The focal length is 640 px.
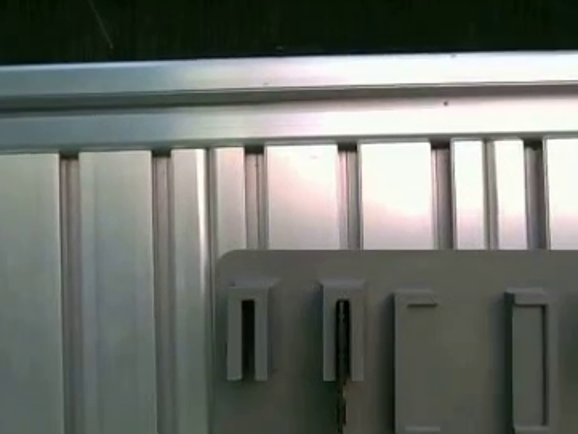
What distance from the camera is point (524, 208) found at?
0.870ft

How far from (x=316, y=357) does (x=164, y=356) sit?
64 millimetres

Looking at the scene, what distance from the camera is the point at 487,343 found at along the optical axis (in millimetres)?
255

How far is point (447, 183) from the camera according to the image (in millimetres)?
270

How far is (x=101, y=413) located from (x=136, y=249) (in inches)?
2.78

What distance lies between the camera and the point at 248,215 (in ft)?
0.892

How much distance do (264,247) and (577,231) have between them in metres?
0.133

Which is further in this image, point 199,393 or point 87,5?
point 87,5

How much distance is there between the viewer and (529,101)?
0.881 ft

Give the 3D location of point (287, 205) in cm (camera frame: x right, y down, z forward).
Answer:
(0.0, -0.5, 26.9)

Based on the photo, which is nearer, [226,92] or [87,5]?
[226,92]

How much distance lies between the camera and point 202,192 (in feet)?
0.895

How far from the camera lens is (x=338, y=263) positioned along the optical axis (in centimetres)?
26.1

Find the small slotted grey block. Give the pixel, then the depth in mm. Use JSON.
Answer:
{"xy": [359, 337], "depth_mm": 244}

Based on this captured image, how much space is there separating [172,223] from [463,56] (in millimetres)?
143

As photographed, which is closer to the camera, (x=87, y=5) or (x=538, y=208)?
(x=538, y=208)

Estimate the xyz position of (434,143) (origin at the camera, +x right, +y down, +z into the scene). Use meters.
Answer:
(0.062, -0.031, 0.271)

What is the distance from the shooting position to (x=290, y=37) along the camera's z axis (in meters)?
1.090
